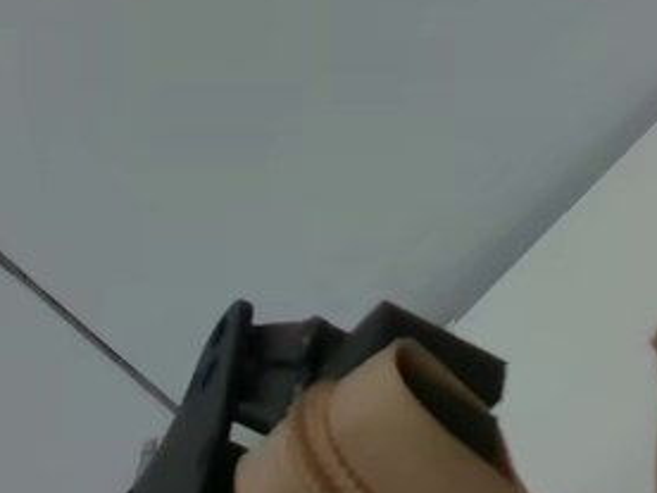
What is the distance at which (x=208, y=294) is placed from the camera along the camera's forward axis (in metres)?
0.710

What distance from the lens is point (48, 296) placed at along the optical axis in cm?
69.1

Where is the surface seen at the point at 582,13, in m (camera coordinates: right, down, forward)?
(0.125, -0.115, 0.708)

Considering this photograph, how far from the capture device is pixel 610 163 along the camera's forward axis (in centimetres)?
73.7

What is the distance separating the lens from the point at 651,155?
2.289ft

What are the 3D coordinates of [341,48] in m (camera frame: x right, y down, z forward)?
(0.006, -0.095, 0.686)

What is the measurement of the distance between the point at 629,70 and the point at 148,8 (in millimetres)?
244

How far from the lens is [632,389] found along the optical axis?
585 millimetres

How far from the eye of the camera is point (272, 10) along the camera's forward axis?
2.205 ft

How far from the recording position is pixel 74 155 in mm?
672

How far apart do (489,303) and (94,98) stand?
213 millimetres

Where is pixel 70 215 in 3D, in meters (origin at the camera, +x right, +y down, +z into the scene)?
(-0.122, -0.015, 0.680)

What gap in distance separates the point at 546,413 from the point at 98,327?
0.732 feet

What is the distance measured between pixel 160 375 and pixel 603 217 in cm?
22.9

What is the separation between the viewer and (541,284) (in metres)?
0.683

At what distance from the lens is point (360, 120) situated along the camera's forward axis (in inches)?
27.55
